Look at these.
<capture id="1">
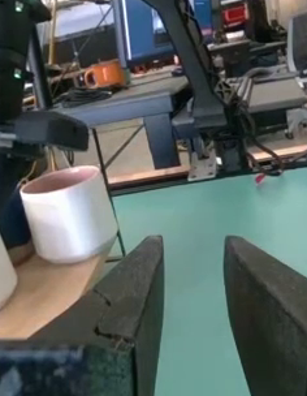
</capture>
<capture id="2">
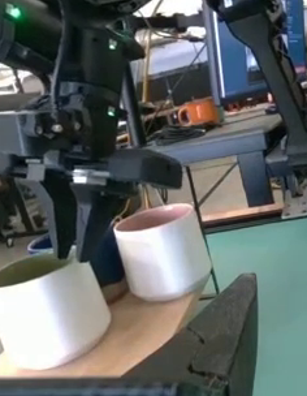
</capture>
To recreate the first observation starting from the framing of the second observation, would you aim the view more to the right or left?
right
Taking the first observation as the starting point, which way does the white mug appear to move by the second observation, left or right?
right
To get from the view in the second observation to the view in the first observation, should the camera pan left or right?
right
